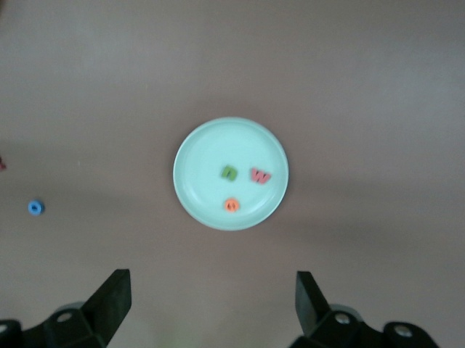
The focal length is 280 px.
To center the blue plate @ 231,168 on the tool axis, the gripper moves 9 mm right and 32 mm up.
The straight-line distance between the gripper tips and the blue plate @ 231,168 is 346 mm.
